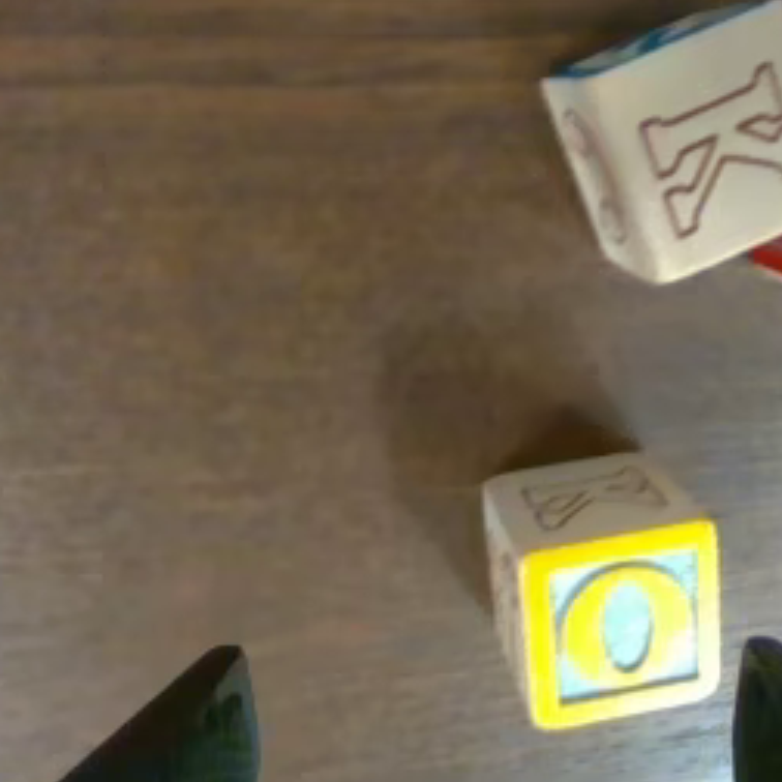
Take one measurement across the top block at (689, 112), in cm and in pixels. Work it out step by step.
True span ≈ 3.2 cm
Opposite edges: (658, 32), (743, 249)
Apparent span = √((743 - 658)² + (249 - 32)²) = 233 px
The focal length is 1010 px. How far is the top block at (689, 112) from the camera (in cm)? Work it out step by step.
Depth = focal length · true span / apparent span = 1010 · 3.2 / 233 = 13.9 cm
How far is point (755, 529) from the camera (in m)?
0.19
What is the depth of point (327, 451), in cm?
16.8
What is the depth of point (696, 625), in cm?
15.3
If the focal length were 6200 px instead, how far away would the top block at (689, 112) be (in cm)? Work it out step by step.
Depth = focal length · true span / apparent span = 6200 · 3.2 / 233 = 85.2 cm
